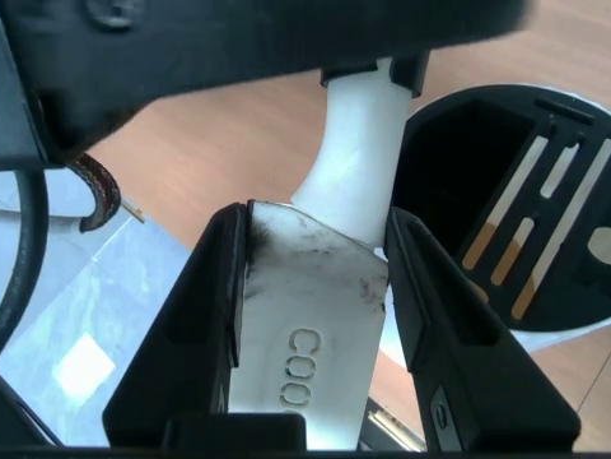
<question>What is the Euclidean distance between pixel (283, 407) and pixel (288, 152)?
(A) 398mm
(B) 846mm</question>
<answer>(A) 398mm</answer>
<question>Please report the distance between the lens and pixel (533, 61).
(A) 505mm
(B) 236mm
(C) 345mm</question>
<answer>(A) 505mm</answer>
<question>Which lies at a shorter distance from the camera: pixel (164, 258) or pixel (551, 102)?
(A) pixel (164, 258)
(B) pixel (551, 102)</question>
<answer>(B) pixel (551, 102)</answer>
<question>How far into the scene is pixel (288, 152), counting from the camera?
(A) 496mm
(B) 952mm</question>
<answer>(A) 496mm</answer>
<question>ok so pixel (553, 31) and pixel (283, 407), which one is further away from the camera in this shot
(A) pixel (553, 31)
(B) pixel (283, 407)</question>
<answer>(A) pixel (553, 31)</answer>
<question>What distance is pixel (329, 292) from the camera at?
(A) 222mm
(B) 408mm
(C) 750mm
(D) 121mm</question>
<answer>(D) 121mm</answer>
